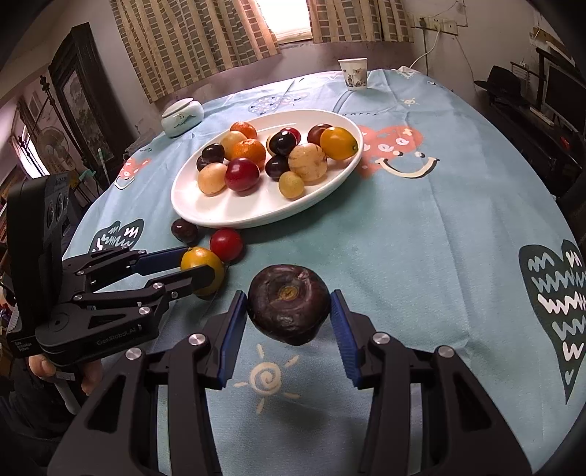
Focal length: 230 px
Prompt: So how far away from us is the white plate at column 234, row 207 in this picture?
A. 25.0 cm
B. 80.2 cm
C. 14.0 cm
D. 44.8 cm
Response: A

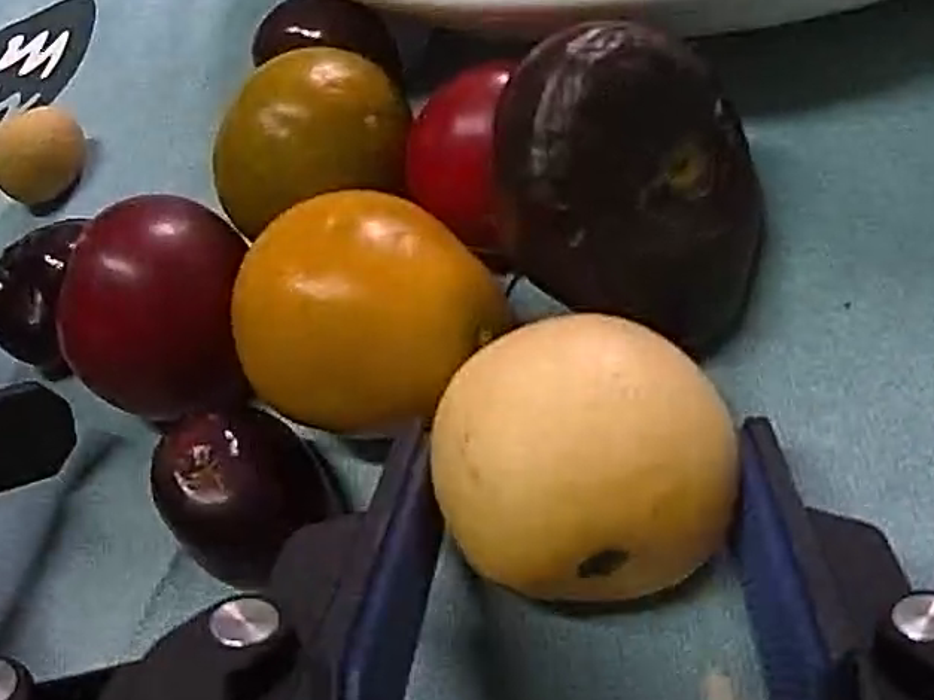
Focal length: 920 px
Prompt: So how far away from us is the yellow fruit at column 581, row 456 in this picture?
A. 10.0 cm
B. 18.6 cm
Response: A

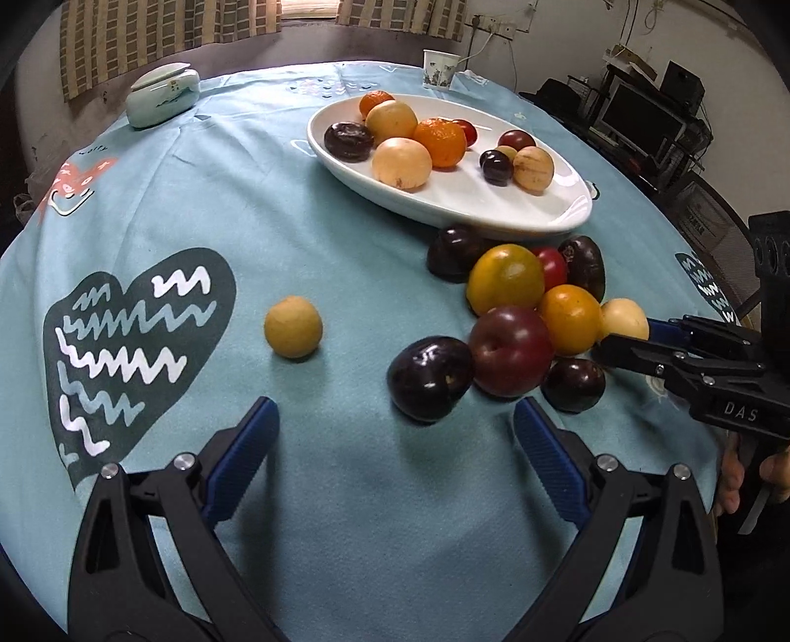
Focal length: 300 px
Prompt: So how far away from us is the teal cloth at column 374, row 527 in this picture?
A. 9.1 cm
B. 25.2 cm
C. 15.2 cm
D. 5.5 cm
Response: A

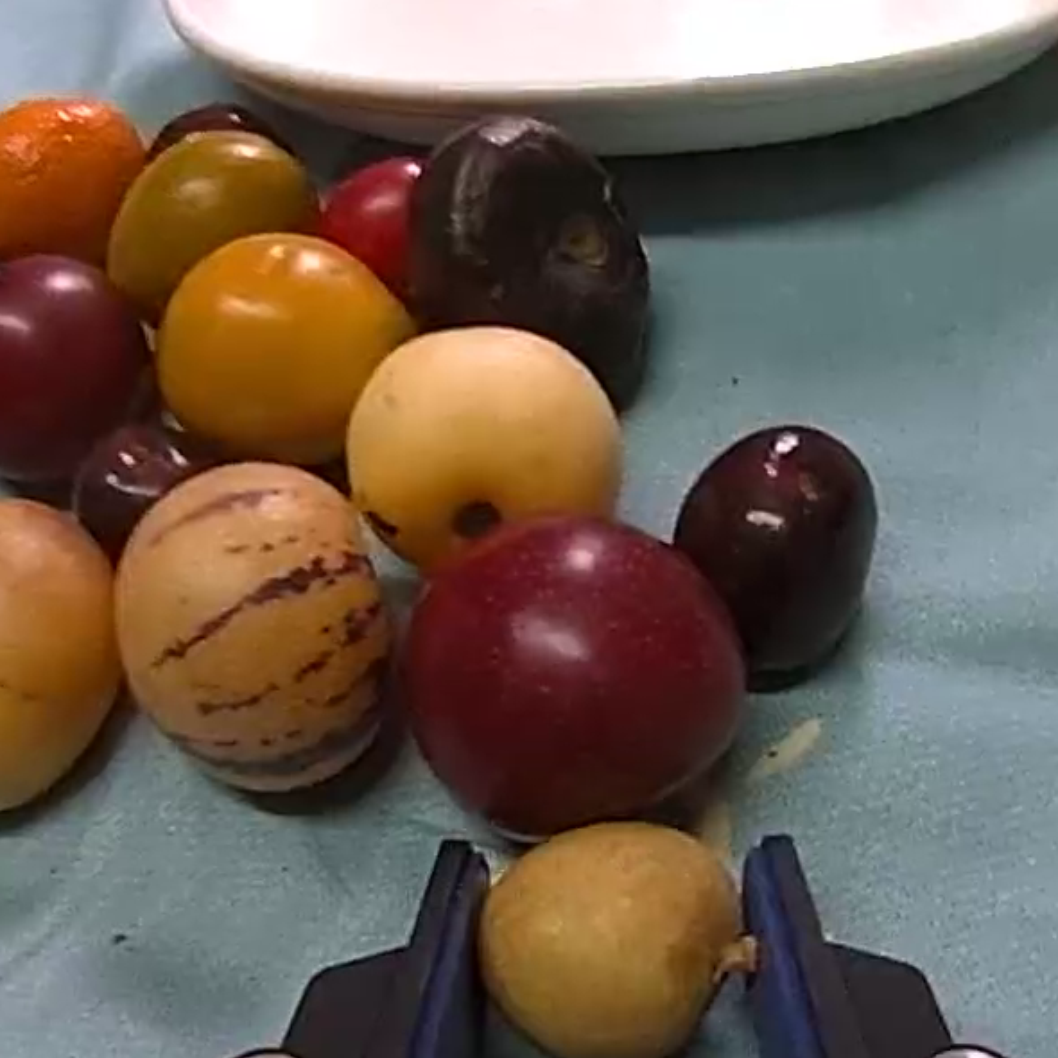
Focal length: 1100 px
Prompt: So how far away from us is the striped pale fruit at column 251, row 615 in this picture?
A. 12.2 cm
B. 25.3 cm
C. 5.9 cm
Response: A

